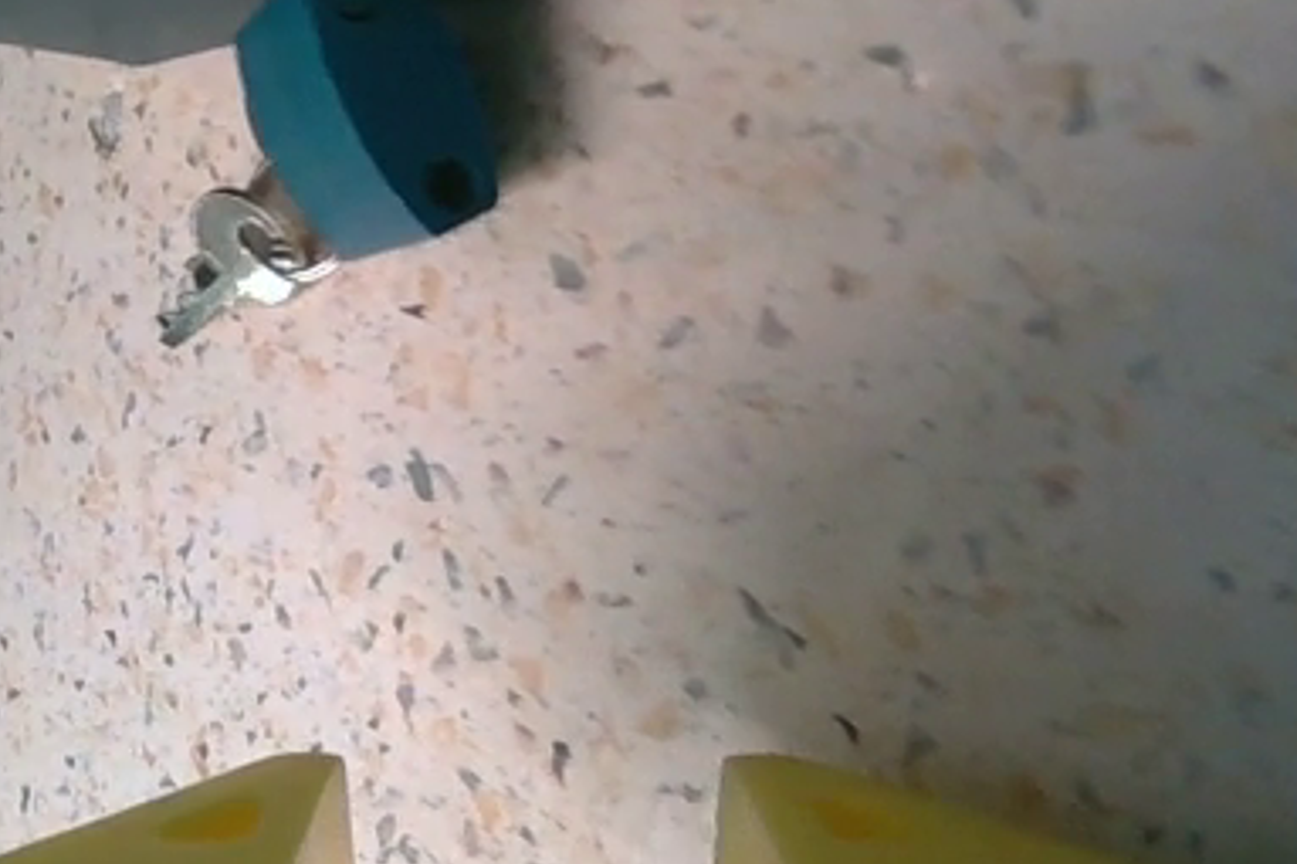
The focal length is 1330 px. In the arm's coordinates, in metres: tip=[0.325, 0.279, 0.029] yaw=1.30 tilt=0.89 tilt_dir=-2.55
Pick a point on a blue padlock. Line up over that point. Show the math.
Blue padlock: pixel (360, 93)
Spot straight below the gripper: (685, 770)
Error right in the image ≈ -0.015 m
Error up in the image ≈ 0.054 m
Image right, in the arm's axes = (cos(yaw), sin(yaw)) = (cos(1.30), sin(1.30)) = (0.267, 0.964)
Image up, in the arm's axes = (-sin(yaw), cos(yaw)) = (-0.964, 0.267)
Move = error right × image right + error up × image up = -0.015 × (0.267, 0.964) + 0.054 × (-0.964, 0.267) = (-0.056, 0.000) m
Target = tip + move = (0.325, 0.279) + (-0.056, 0.000) = (0.269, 0.279) m
Distance to move = √((-0.056)² + 0.000²) = 0.056 m
Already lined up (within 0.02 m)? 0.056 ≥ 0.02, so no
